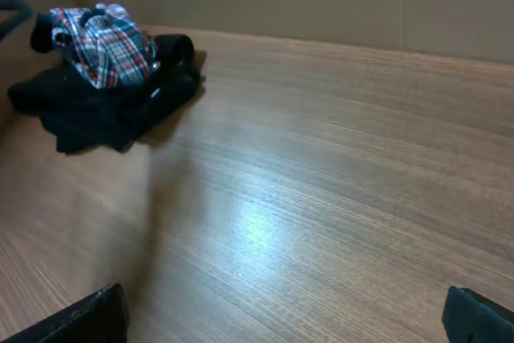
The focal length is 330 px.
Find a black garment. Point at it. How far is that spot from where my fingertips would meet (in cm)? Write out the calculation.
Where the fingertips would meet: at (292, 302), depth ≈ 9.5 cm
Black garment: at (92, 117), depth ≈ 55.6 cm
Ahead = object depth − fingertip depth = 55.6 − 9.5 = 46.1 cm
Right of the fingertips ≈ -34.2 cm
Down from the fingertips ≈ -14.5 cm
Straight-line distance = √(ahead² + right² + down²) = √(46.1² + (-34.2)² + (-14.5)²) = 59.2 cm
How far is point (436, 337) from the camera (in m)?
0.298
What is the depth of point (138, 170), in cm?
53.2
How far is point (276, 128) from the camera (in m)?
0.473
